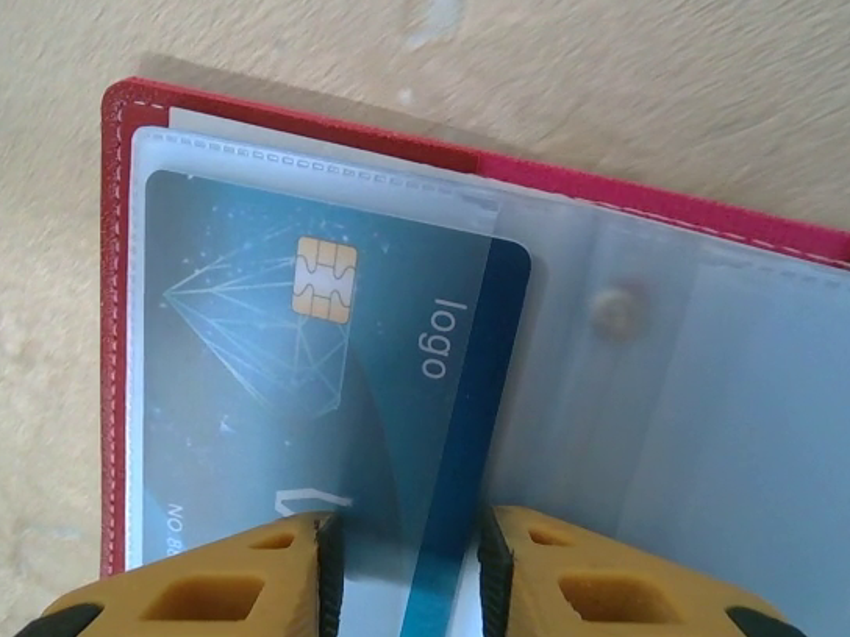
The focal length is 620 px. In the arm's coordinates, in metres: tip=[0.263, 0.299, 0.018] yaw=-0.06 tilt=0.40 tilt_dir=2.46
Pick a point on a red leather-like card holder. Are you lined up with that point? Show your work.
Red leather-like card holder: at (113, 336)
Spot straight below the gripper: (413, 536)
Error right in the image ≈ -0.051 m
Error up in the image ≈ 0.028 m
Image right, in the arm's axes = (cos(yaw), sin(yaw)) = (cos(-0.06), sin(-0.06)) = (0.998, -0.060)
Image up, in the arm's axes = (-sin(yaw), cos(yaw)) = (0.060, 0.998)
Move = error right × image right + error up × image up = -0.051 × (0.998, -0.060) + 0.028 × (0.060, 0.998) = (-0.049, 0.031) m
Target = tip + move = (0.263, 0.299) + (-0.049, 0.031) = (0.214, 0.330) m
Distance to move = √((-0.049)² + 0.031²) = 0.058 m
Lined up (within 0.02 m)? 0.058 ≥ 0.02, so no
